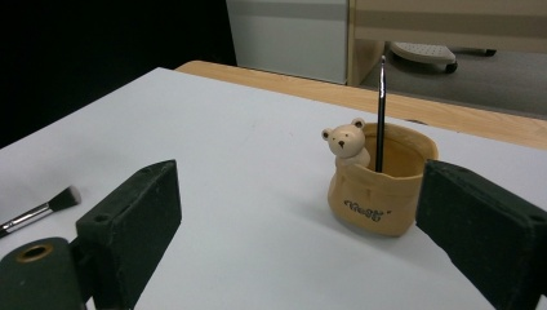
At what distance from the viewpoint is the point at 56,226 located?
1.030 feet

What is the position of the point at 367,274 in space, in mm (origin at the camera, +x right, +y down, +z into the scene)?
(77, 98, 228)

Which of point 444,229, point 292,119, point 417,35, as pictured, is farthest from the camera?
point 417,35

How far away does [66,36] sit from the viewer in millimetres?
1074

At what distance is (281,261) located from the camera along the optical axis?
247mm

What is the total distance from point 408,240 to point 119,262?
0.800 feet

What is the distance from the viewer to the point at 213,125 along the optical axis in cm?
42.8

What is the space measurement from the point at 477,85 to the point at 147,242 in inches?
74.23

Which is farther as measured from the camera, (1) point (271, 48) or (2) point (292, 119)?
(1) point (271, 48)

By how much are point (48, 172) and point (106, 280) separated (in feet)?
1.424

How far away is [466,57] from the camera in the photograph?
1.768 metres

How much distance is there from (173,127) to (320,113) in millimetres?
229

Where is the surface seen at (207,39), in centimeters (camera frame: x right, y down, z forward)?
(-36.7, -64.5, 156.3)

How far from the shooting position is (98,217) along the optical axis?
0.061 meters

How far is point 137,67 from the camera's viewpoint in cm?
135.3

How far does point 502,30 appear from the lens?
1.082 meters

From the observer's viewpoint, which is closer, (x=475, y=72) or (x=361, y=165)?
(x=361, y=165)
